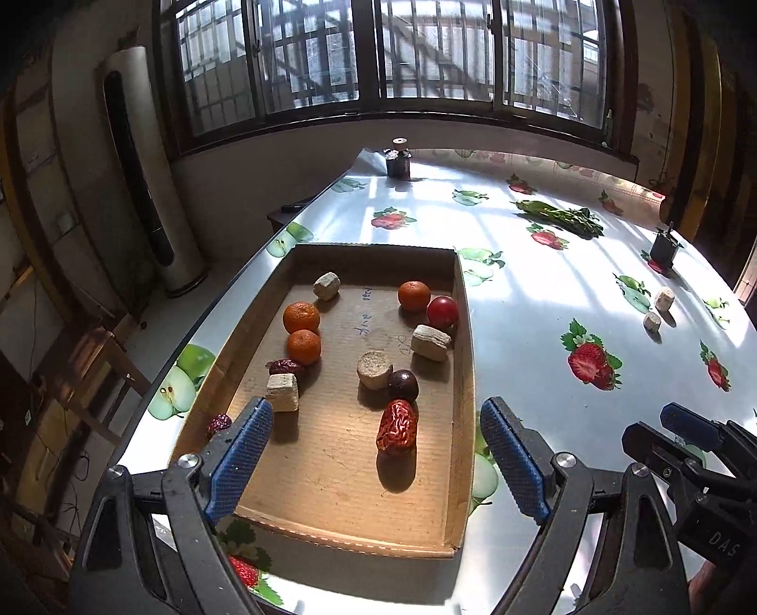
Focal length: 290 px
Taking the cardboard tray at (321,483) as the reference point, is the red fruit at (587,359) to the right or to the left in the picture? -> right
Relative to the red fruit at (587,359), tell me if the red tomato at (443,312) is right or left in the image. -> left
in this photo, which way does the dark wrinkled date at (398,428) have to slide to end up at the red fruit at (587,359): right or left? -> right
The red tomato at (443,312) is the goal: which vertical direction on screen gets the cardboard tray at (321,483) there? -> up
